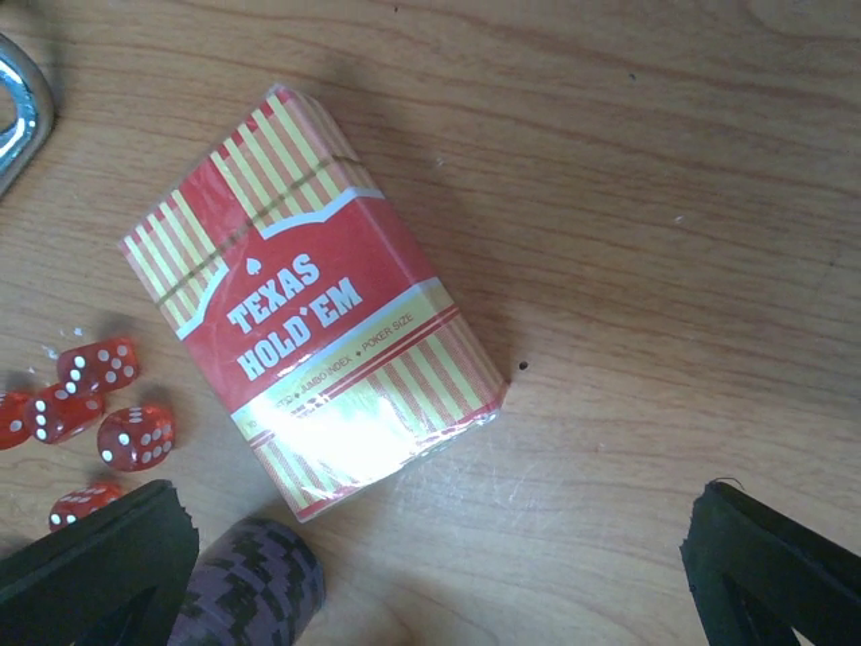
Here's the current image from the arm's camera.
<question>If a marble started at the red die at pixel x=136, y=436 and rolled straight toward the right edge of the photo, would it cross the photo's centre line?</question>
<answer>yes</answer>
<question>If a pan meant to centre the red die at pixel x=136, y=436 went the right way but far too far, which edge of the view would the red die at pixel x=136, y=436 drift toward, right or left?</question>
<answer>right</answer>
